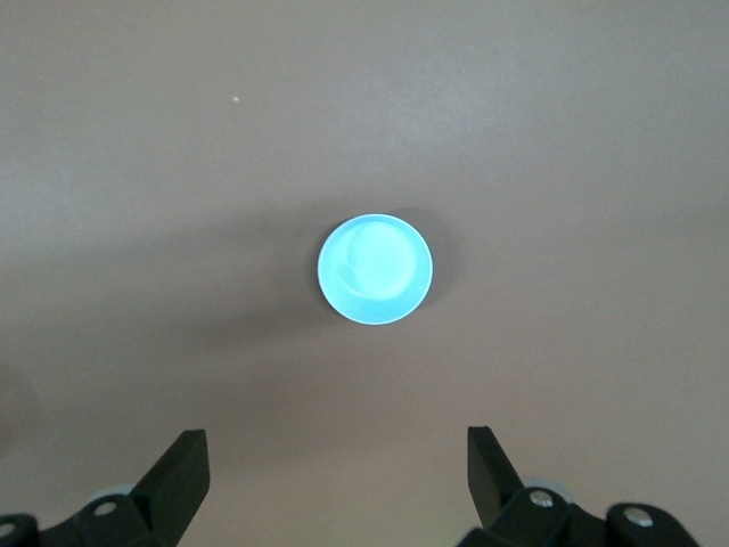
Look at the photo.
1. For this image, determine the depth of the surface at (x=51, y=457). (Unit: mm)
roughly 567 mm
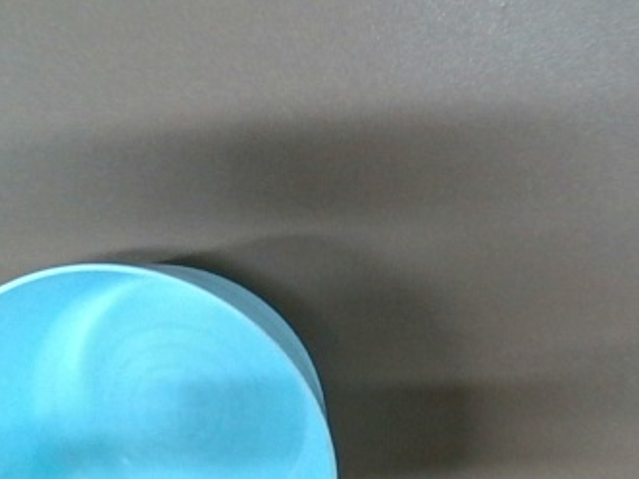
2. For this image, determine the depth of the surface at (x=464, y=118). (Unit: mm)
roughly 217 mm
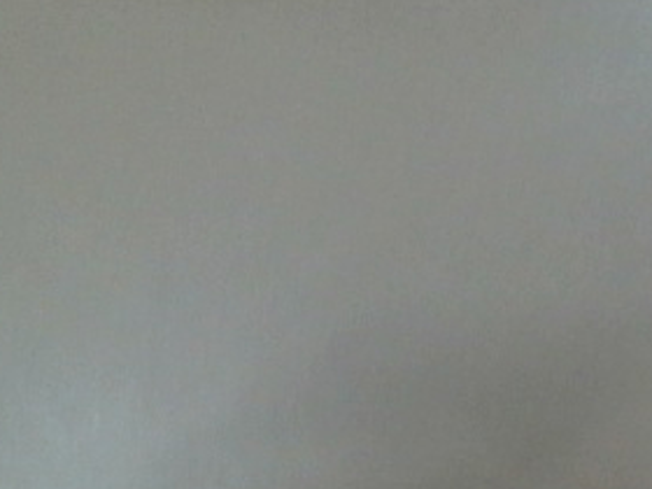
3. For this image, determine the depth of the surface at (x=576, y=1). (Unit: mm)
roughly 332 mm
